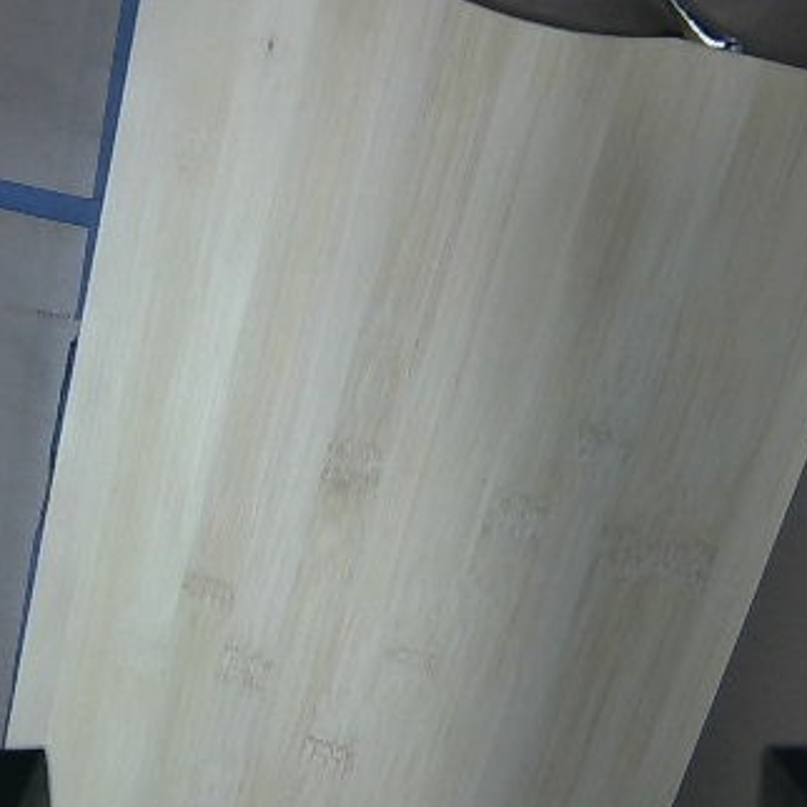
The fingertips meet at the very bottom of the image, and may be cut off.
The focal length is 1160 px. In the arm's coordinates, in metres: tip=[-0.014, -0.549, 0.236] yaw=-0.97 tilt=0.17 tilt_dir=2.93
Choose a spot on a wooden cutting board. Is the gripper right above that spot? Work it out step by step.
Wooden cutting board: pixel (474, 437)
Spot straight below the gripper: (433, 377)
Error right in the picture ≈ 0.015 m
Error up in the picture ≈ -0.021 m
Picture right, in the arm's axes = (cos(yaw), sin(yaw)) = (cos(-0.97), sin(-0.97)) = (0.565, -0.825)
Picture up, in the arm's axes = (-sin(yaw), cos(yaw)) = (0.825, 0.565)
Move = error right × picture right + error up × picture up = 0.015 × (0.565, -0.825) + (-0.021) × (0.825, 0.565) = (-0.009, -0.024) m
Goal = tip + move = (-0.014, -0.549) + (-0.009, -0.024) = (-0.023, -0.573) m
Length of the move = √((-0.009)² + (-0.024)²) = 0.026 m
Lined up (within 0.02 m)? 0.026 ≥ 0.02, so no
